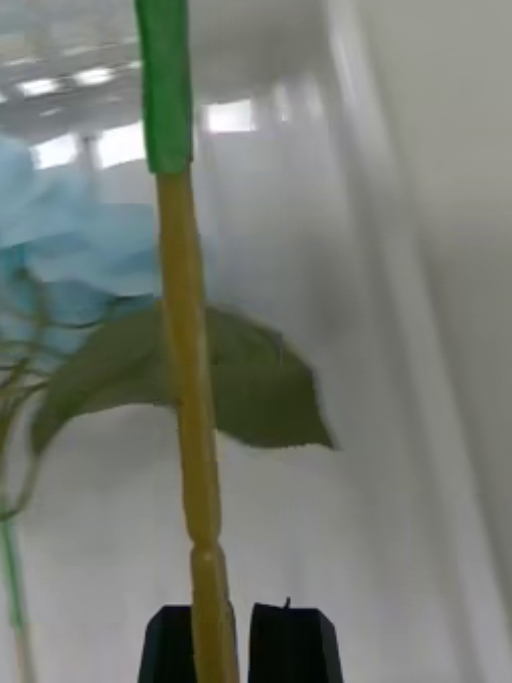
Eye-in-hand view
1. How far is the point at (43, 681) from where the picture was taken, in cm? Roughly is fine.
It's roughly 31 cm from the lens.
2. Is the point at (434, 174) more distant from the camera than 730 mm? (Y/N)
N
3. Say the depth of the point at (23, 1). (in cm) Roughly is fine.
It's 27 cm away.
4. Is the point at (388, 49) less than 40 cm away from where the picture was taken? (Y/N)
Y
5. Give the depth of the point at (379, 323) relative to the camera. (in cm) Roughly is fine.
Depth: 33 cm.
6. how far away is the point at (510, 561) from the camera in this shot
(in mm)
I'd say 326 mm.
